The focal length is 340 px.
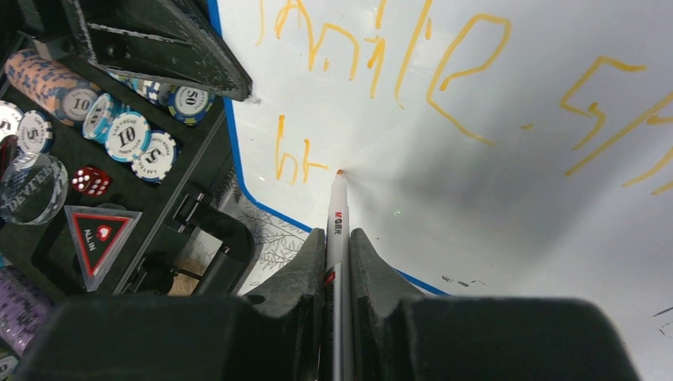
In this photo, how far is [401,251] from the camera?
0.21 meters

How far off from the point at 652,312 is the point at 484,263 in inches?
2.81

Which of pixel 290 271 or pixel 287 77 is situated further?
pixel 287 77

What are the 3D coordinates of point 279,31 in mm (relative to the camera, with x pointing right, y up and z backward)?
(-27, 73, -154)

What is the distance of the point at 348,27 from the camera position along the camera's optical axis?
0.450 feet

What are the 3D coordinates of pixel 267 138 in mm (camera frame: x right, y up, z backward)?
(-43, 33, -204)

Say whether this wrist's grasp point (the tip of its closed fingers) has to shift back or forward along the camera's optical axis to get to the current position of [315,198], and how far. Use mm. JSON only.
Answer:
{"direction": "forward", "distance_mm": 69}

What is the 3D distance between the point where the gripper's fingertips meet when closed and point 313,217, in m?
0.09

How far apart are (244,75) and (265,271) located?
16.1 centimetres

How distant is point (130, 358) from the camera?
3.0cm

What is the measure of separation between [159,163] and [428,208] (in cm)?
20.0

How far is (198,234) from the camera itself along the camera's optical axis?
0.28m

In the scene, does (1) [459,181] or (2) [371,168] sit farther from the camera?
(2) [371,168]

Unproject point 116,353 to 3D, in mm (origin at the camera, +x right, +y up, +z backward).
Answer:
(-20, -14, -31)

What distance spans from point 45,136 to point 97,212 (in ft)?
0.27

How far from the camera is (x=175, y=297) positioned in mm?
34

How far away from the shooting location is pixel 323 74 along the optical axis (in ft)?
0.51

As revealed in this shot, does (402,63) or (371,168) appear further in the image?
(371,168)

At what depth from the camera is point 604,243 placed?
14.2 cm

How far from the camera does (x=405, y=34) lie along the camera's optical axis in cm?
12.8

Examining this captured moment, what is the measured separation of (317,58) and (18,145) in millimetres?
295

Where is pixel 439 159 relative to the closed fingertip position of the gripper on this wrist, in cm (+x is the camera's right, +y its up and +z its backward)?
(4.6, 3.4, -0.6)

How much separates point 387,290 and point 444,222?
0.345 ft

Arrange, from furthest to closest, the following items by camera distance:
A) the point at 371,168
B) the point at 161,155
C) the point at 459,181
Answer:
the point at 161,155 > the point at 371,168 > the point at 459,181

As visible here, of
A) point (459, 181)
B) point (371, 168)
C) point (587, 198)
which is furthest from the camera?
point (371, 168)

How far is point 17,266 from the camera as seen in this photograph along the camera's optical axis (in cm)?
26.9

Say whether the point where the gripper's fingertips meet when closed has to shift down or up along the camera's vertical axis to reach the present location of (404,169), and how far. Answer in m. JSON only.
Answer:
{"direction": "up", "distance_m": 0.031}
